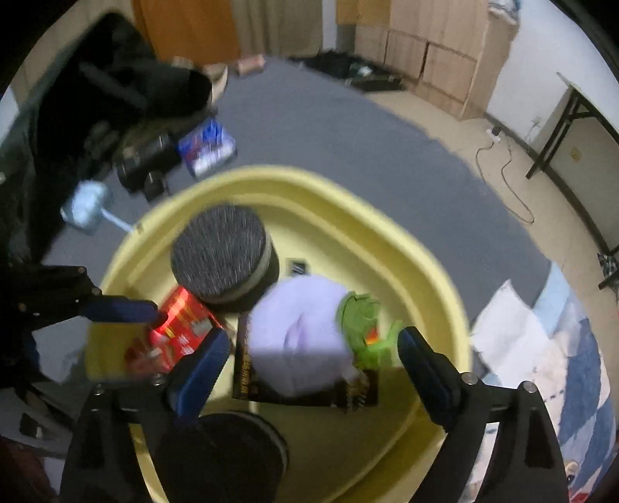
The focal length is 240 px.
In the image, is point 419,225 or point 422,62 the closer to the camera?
point 419,225

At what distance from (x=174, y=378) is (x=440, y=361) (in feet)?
0.314

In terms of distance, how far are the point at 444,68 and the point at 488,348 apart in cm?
178.0

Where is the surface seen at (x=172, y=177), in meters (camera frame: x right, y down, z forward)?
(-0.196, -0.118, 0.300)

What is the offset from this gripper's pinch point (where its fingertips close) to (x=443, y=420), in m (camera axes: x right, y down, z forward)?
(0.044, 0.017, -0.069)

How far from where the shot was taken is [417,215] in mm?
260

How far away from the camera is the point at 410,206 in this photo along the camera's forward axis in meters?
0.267

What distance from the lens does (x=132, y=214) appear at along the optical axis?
0.266 meters

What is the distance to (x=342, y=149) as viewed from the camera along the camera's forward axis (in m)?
0.322

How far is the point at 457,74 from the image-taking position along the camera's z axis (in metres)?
1.036

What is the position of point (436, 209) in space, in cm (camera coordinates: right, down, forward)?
(15.2, -5.9, 26.3)

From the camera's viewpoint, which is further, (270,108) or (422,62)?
(422,62)

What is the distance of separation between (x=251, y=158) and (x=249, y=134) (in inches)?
2.84

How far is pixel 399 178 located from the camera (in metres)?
0.290

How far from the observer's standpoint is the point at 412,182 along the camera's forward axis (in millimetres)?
287

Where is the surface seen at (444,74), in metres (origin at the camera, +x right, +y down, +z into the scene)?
(0.905, -1.234, 1.106)

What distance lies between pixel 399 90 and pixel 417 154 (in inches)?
70.55

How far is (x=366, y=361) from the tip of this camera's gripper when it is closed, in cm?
6.0

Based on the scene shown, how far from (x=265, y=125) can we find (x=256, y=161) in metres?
0.102

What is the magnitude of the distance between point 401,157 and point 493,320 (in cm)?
24.7

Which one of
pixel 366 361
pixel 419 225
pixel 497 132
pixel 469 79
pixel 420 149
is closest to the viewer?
pixel 366 361

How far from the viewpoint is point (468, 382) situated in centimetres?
6.5

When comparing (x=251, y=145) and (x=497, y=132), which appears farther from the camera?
(x=497, y=132)

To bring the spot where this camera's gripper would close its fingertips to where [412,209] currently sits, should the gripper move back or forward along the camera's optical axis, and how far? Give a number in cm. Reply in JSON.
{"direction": "forward", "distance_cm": 13.5}

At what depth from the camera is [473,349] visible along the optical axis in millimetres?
173

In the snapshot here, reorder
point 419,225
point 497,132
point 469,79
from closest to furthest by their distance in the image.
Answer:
point 419,225, point 469,79, point 497,132

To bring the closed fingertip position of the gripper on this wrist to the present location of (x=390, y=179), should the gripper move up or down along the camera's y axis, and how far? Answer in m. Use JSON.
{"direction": "up", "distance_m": 0.138}
